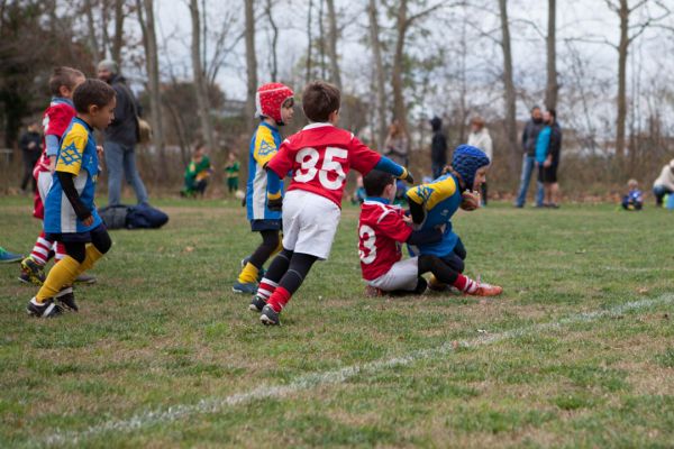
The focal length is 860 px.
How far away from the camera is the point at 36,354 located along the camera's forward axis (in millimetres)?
4402

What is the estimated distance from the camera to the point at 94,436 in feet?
9.86

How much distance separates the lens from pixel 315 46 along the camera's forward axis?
141 ft

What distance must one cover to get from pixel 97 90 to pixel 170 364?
7.44ft

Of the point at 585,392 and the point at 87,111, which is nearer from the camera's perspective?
the point at 585,392

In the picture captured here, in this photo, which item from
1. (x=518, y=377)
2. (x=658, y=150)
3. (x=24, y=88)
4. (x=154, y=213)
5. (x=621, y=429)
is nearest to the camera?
(x=621, y=429)

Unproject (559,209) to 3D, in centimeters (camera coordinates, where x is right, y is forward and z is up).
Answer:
(460, 1780, 31)

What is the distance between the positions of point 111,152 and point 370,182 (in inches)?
288

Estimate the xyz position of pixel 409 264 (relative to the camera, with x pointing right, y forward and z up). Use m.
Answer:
(0.53, 6.34, -0.29)

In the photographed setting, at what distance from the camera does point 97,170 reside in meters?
5.73

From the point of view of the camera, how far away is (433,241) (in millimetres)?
6367

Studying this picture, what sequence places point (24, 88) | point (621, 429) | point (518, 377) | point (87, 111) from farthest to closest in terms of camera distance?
point (24, 88)
point (87, 111)
point (518, 377)
point (621, 429)

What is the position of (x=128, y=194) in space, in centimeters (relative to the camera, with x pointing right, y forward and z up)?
(-589, 2441, 84)

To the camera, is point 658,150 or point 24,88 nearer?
point 658,150

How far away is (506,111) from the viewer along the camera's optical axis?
26703mm

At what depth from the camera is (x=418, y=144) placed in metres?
32.5

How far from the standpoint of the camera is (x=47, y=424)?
317 centimetres

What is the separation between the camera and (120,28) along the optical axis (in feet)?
108

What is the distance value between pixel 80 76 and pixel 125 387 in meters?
4.25

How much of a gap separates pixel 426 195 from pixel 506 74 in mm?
21446

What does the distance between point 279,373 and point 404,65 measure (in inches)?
1648

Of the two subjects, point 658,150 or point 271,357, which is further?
point 658,150

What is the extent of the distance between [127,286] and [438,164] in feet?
44.2
